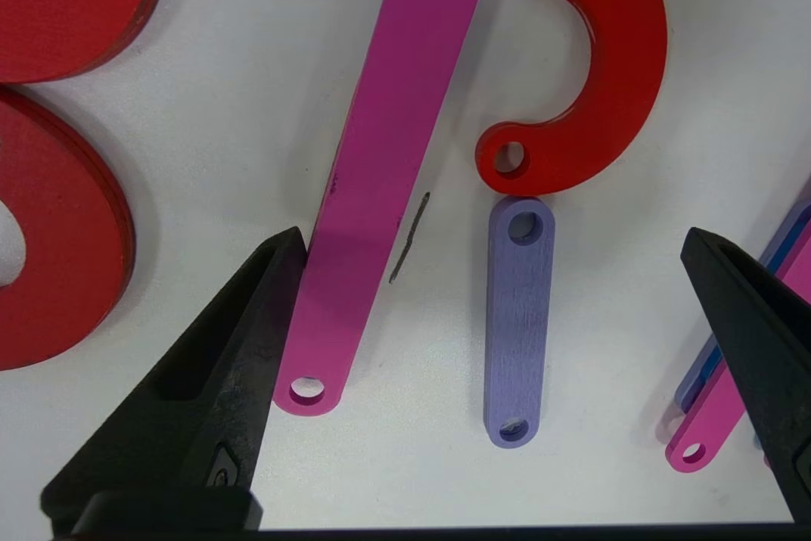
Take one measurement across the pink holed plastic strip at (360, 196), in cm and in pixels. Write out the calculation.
Physical size ≈ 2.0 cm
Opposite edges: (327, 185), (404, 211)
Apparent size = √((404 - 327)² + (211 - 185)²) = 81 px
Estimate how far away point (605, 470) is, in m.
0.19
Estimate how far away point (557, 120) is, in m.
0.13
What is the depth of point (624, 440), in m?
0.19
